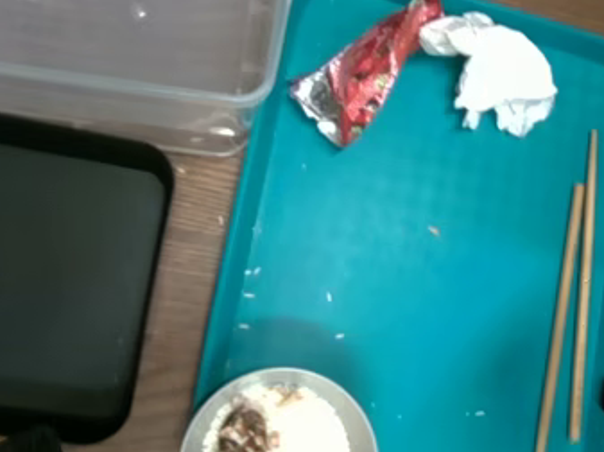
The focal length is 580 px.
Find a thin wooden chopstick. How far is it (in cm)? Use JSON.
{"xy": [578, 194], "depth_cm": 45.5}
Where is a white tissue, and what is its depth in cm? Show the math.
Location: (506, 79)
Edges: (464, 16), (526, 131)
Apparent span = sqrt((526 - 464)**2 + (131 - 16)**2) = 131 px
Actual span ~ 9.6 cm
Distance = focal length * actual span / apparent span = 580 * 9.6 / 131 = 42.5 cm
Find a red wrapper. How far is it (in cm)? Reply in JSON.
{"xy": [341, 92], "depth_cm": 40.1}
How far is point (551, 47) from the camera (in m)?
0.46
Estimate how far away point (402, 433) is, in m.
0.41
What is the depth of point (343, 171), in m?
0.42
